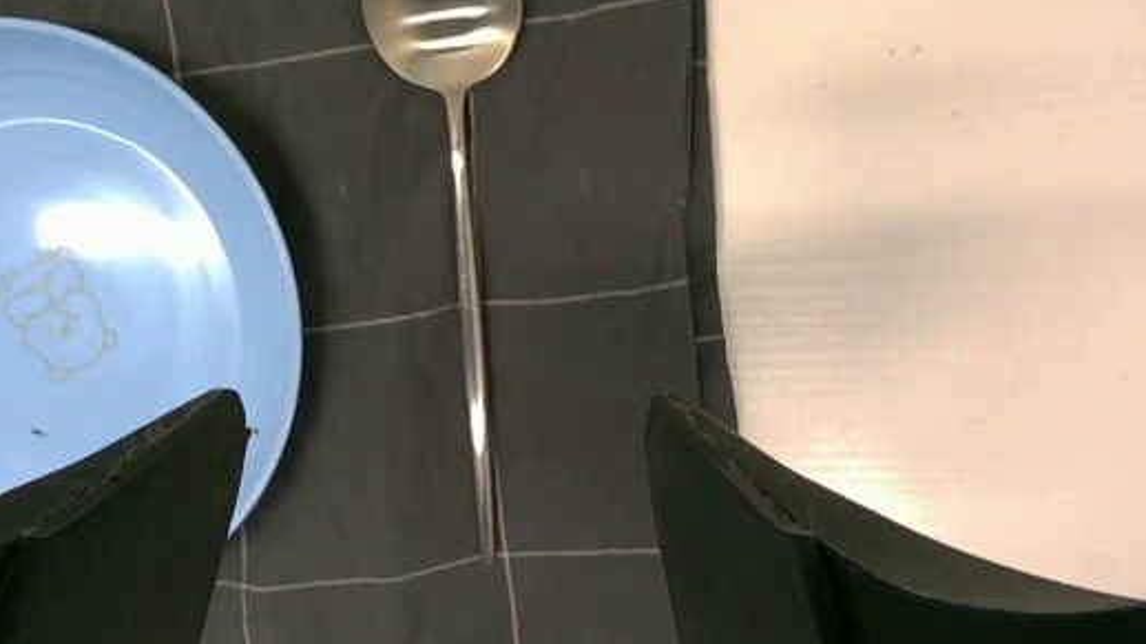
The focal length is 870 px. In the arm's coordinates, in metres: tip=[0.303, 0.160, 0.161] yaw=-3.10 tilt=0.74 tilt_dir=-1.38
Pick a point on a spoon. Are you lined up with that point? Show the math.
Spoon: pixel (443, 5)
Where the gripper would land if lowered vertically: (521, 299)
Gap right in the image: about -0.024 m
Gap up in the image: about 0.094 m
Image right, in the arm's axes = (cos(yaw), sin(yaw)) = (cos(-3.10), sin(-3.10)) = (-0.999, -0.042)
Image up, in the arm's axes = (-sin(yaw), cos(yaw)) = (0.042, -0.999)
Move = gap right * image right + gap up * image up = -0.024 * (-0.999, -0.042) + 0.094 * (0.042, -0.999) = (0.028, -0.093) m
Goal = tip + move = (0.303, 0.160) + (0.028, -0.093) = (0.331, 0.067) m
Length of the move = sqrt(0.028^2 + (-0.093)^2) = 0.097 m
Lined up (within 0.02 m)? 0.097 >= 0.02, so no
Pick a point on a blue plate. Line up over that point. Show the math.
Blue plate: pixel (16, 248)
Where the gripper would land if lowered vertically: (521, 299)
Gap right in the image: about -0.180 m
Gap up in the image: about 0.017 m
Image right, in the arm's axes = (cos(yaw), sin(yaw)) = (cos(-3.10), sin(-3.10)) = (-0.999, -0.042)
Image up, in the arm's axes = (-sin(yaw), cos(yaw)) = (0.042, -0.999)
Move = gap right * image right + gap up * image up = -0.180 * (-0.999, -0.042) + 0.017 * (0.042, -0.999) = (0.181, -0.009) m
Goal = tip + move = (0.303, 0.160) + (0.181, -0.009) = (0.484, 0.151) m
Length of the move = sqrt(0.181^2 + (-0.009)^2) = 0.181 m
Lined up to begin with (within 0.02 m)? 0.181 >= 0.02, so no
